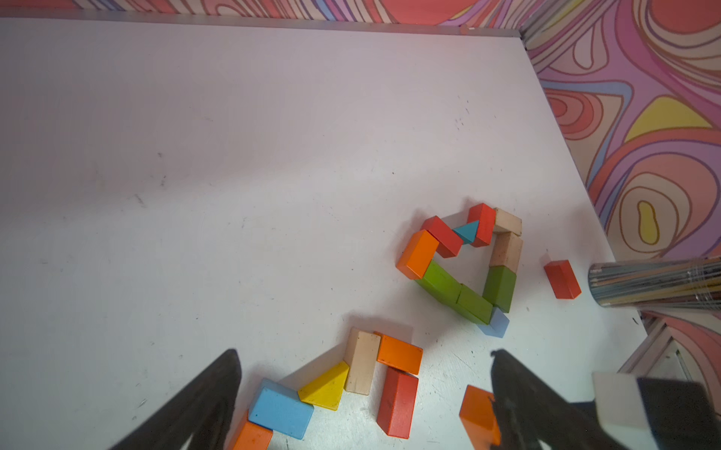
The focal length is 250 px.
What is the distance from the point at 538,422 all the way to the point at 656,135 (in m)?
0.749

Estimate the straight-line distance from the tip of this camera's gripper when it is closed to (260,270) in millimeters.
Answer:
234

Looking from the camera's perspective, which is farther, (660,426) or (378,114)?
(378,114)

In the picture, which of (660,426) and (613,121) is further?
(613,121)

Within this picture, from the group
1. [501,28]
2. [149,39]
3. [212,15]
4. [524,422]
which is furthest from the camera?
[501,28]

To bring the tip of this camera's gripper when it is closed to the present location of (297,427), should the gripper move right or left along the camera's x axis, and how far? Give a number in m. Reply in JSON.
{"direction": "left", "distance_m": 0.065}

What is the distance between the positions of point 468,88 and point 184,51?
1.585 feet

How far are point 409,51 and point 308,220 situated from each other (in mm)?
364

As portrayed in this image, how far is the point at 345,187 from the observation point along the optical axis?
1.182 feet

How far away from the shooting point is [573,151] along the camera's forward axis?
0.654 meters

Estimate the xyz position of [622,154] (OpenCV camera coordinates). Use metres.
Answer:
(0.591, -0.142, 0.572)

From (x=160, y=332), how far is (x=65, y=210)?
14.4 centimetres

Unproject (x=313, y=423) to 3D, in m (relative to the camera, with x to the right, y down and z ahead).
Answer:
(-0.054, 0.214, 0.283)

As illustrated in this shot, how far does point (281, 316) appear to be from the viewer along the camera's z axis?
11.56 inches

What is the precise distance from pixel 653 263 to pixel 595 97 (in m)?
0.374

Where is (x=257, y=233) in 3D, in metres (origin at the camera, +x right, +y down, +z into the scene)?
(-0.126, 0.014, 0.304)

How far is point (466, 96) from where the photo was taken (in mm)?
502

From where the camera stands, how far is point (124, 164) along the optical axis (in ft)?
0.889

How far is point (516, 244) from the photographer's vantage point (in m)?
0.418

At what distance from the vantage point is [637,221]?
576mm

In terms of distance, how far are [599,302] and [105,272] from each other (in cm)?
77.4

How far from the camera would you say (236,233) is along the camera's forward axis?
29.6 centimetres

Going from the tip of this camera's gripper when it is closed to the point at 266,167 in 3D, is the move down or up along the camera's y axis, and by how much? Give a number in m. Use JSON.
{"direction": "up", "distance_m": 0.115}

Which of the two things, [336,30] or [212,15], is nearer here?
[212,15]

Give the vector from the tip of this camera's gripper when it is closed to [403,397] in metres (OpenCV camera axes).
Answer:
(0.049, 0.145, 0.202)

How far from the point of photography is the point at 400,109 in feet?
1.416

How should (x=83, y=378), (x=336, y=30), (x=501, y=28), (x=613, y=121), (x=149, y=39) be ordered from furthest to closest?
(x=501, y=28), (x=613, y=121), (x=336, y=30), (x=149, y=39), (x=83, y=378)
